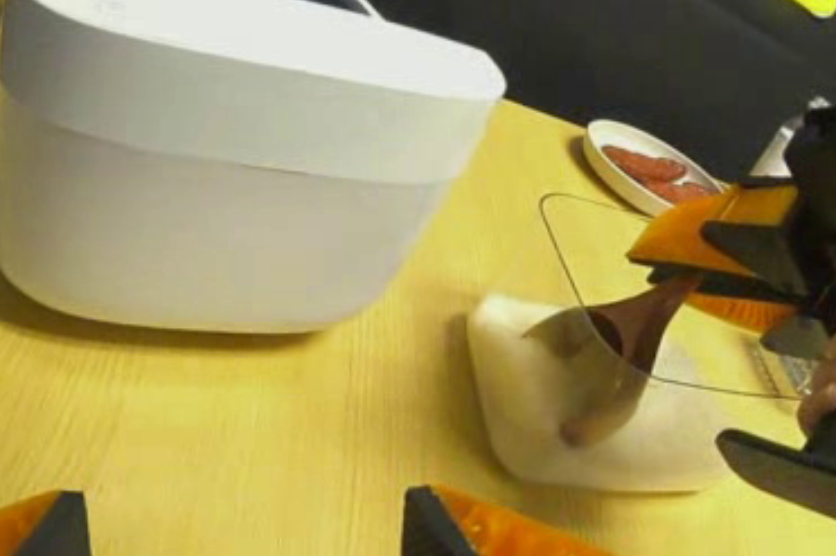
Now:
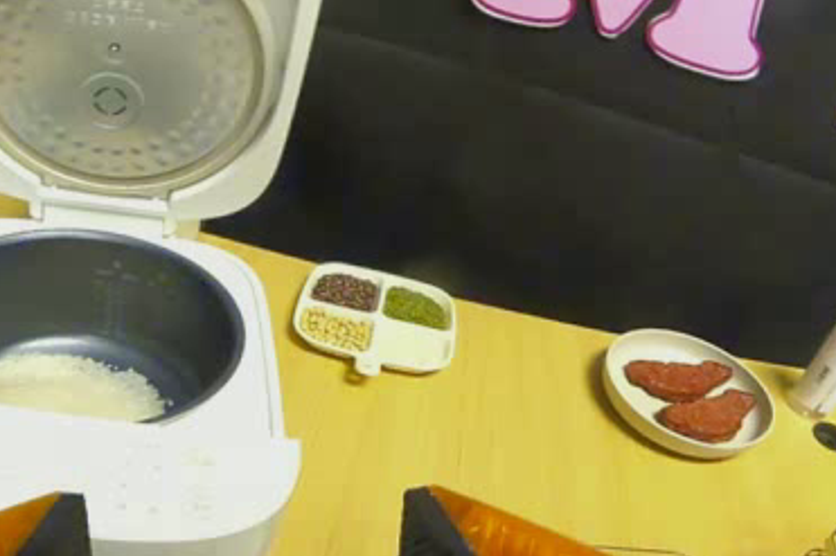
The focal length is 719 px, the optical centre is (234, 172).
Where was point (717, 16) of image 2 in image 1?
out of view
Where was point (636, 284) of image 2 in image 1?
[592, 81]
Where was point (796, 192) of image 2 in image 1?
[729, 31]
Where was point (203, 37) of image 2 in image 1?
out of view
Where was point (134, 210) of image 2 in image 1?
out of view
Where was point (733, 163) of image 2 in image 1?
out of view
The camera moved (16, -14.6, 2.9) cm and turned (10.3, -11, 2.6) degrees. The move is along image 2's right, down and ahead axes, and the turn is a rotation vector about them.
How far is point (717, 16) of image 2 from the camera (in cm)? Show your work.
In image 1: out of view, so can't triangulate
Estimated depth ≈ 62.3 cm
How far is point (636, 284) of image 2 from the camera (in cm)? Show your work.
In image 1: (592, 81)
Lens distortion: too large to triangulate
Estimated depth ≈ 76.4 cm
